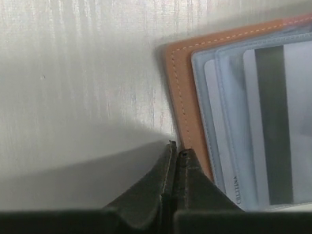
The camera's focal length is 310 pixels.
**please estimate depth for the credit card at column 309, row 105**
13.9 cm, roughly.

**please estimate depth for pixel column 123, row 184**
14.5 cm, roughly.

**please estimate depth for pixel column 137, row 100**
13.9 cm, roughly.

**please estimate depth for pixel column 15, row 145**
12.6 cm, roughly.

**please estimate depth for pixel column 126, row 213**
7.4 cm, roughly.

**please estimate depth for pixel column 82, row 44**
12.7 cm, roughly.

